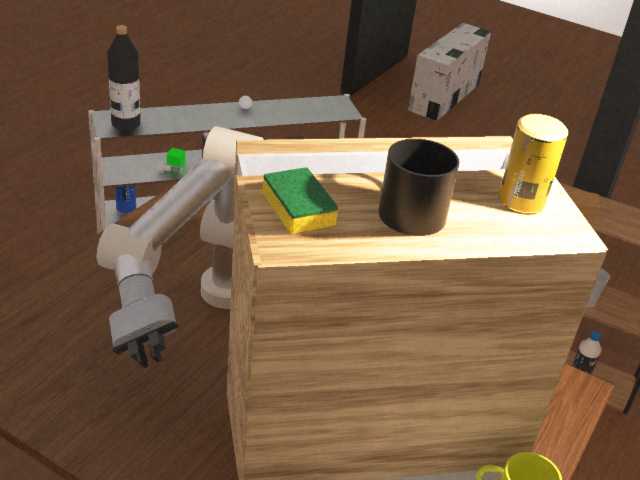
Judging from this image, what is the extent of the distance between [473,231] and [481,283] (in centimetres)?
7.0

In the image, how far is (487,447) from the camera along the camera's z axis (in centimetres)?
132.2

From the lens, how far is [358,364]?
1.151m

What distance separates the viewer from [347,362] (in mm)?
1145

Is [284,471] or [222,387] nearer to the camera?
[284,471]

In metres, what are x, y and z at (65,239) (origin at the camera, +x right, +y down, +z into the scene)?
(-0.967, -0.002, 3.233)

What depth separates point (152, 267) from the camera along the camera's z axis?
146.2 centimetres

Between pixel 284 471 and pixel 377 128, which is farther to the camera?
pixel 377 128

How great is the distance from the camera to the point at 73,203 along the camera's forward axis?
3.421m

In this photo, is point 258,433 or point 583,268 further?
point 258,433

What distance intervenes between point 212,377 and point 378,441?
1.121 feet

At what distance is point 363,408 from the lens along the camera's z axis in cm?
120.9

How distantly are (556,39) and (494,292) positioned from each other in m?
4.525

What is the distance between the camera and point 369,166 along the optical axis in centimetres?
131.7

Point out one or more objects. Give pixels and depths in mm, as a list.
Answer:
- sponge [299, 200]: 1082 mm

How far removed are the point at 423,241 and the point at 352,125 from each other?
3.114 m

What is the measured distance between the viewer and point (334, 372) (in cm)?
115.2

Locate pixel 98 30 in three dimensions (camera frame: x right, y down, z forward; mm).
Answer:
(-1234, -1167, 4738)
